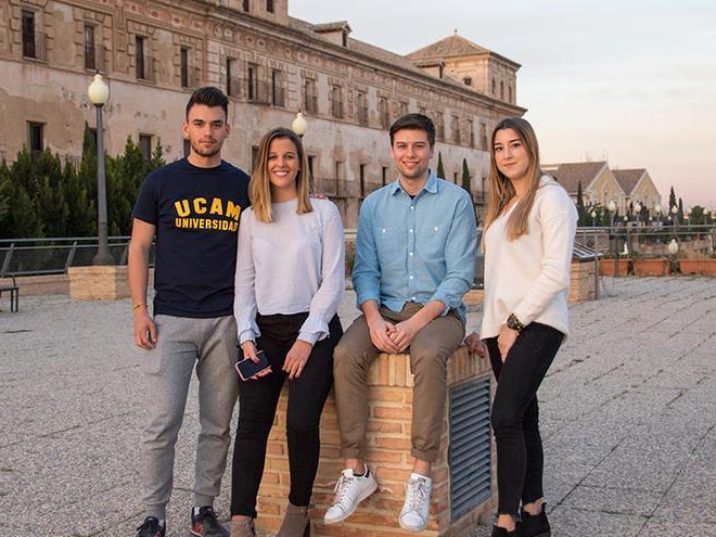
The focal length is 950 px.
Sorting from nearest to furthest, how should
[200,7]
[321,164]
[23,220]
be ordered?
[23,220], [200,7], [321,164]

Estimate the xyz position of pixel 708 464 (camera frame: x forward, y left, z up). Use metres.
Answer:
(5.49, -1.98, -1.11)

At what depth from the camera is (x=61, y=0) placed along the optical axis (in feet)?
107

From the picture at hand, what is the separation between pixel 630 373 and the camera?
29.2 feet

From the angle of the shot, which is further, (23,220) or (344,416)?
(23,220)

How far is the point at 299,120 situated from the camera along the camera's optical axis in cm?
2156

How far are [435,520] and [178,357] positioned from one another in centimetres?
132

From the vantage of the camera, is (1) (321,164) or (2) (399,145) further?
(1) (321,164)

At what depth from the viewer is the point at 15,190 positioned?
2396 cm

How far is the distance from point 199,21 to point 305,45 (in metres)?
8.18

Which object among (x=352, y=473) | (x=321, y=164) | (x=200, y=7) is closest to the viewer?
(x=352, y=473)

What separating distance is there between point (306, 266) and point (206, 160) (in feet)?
2.31

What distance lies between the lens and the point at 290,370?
4003 millimetres

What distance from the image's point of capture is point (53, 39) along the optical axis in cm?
3225

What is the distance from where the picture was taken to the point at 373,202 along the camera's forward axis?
174 inches

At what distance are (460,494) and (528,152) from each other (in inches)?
60.7

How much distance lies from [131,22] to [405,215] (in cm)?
3386

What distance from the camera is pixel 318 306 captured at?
13.3 feet

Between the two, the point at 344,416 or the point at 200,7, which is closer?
the point at 344,416

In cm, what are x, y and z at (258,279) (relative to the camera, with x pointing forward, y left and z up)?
(417, 44, -5)

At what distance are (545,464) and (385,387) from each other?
1.84 m

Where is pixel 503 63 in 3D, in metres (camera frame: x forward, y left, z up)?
(73.33, -11.11, 15.64)

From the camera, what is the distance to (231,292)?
427 centimetres
